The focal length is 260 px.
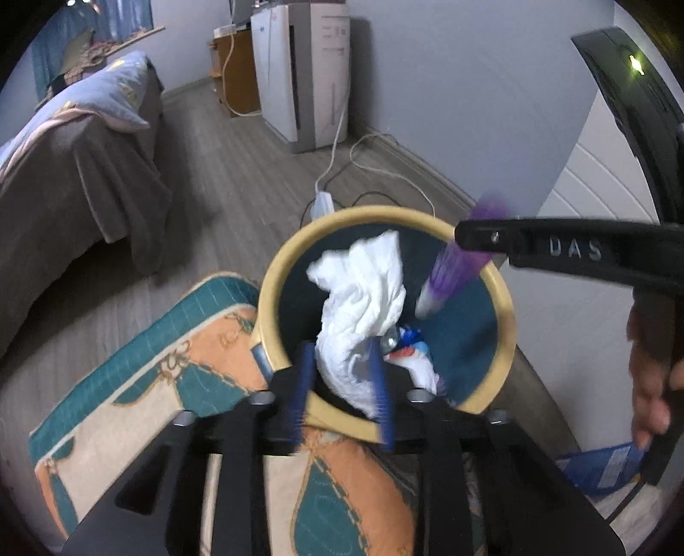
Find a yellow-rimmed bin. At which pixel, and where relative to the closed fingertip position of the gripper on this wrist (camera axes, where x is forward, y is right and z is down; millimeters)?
(274, 308), offset (104, -62, -11)

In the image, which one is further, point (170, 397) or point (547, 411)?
point (547, 411)

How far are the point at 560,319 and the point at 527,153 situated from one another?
34.7cm

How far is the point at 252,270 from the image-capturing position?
580 millimetres

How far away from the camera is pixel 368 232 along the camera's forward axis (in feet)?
1.041

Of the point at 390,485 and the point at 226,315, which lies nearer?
the point at 390,485

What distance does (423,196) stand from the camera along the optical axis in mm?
737

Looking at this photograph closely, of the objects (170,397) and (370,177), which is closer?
(170,397)

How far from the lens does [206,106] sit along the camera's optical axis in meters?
1.340

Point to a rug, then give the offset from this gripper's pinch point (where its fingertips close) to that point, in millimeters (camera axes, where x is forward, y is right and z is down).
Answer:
[205,385], offset (83, -130, 64)

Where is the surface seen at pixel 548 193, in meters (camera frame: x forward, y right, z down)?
(0.409, 0.439, -0.191)

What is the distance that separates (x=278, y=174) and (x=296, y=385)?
82.4 centimetres

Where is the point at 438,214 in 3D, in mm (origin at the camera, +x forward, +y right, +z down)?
(692, 271, -192)

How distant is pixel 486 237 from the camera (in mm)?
121

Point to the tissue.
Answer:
(364, 308)

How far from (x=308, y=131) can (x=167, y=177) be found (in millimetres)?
590

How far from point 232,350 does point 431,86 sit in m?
0.738

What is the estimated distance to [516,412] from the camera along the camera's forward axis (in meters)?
0.398

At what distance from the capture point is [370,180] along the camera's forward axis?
0.772 meters

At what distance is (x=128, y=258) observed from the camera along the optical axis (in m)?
0.595
